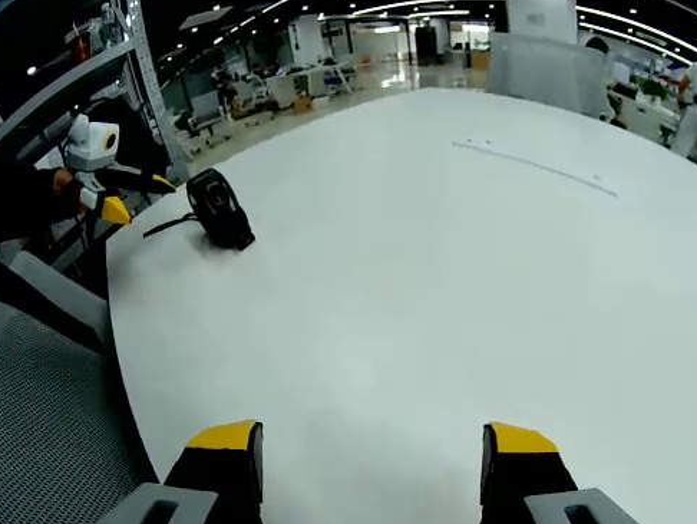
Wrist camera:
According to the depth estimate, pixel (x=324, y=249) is 30 cm from the camera.
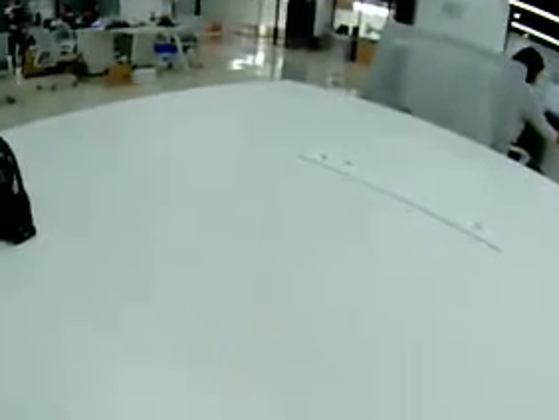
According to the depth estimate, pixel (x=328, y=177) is 54 cm from the camera.
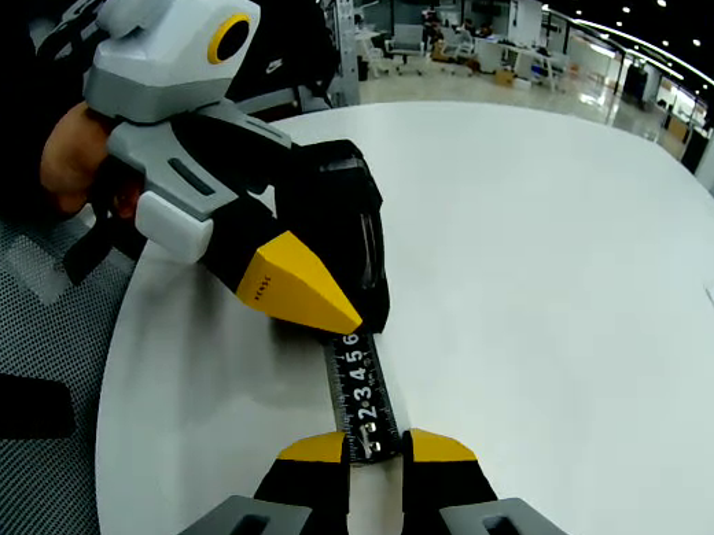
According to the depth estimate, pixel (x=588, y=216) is 22 cm from the camera.
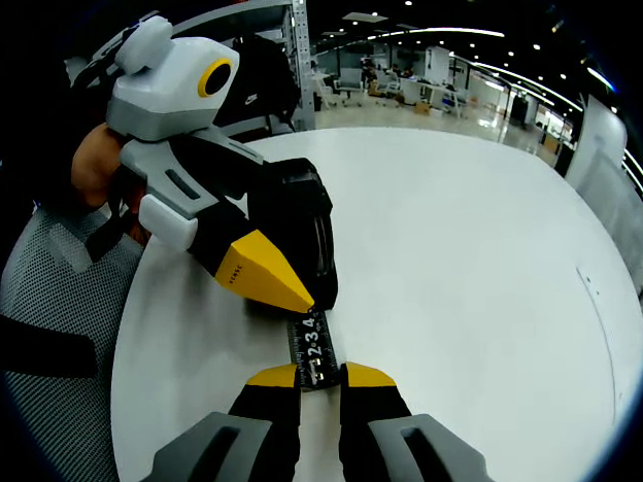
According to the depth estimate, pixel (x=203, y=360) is 13 cm from the camera.
